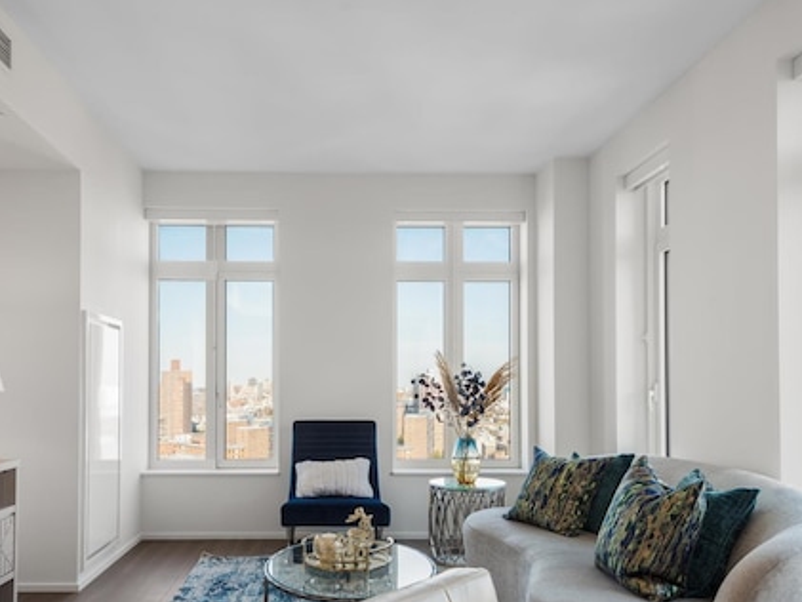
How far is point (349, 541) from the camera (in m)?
2.680
